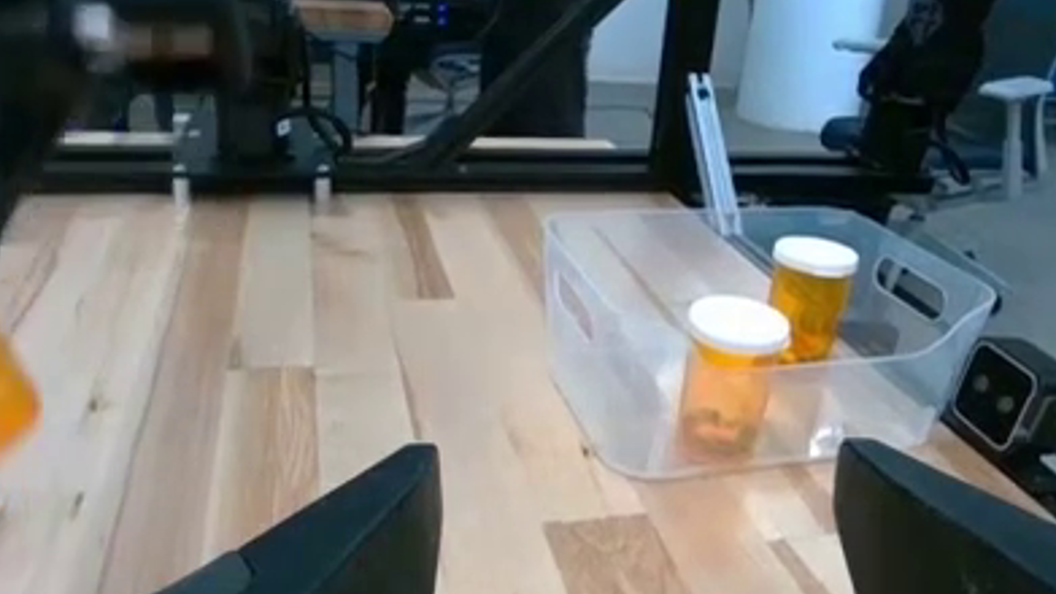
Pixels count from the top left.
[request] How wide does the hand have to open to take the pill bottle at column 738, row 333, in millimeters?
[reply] 37 millimetres.
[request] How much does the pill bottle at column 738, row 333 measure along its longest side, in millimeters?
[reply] 74 millimetres.
